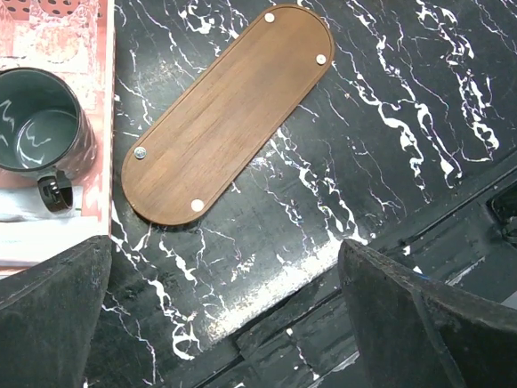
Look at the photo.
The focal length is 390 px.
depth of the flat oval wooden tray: 41.3 centimetres
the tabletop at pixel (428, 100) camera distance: 48.7 centimetres
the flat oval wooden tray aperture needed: 10.1 centimetres
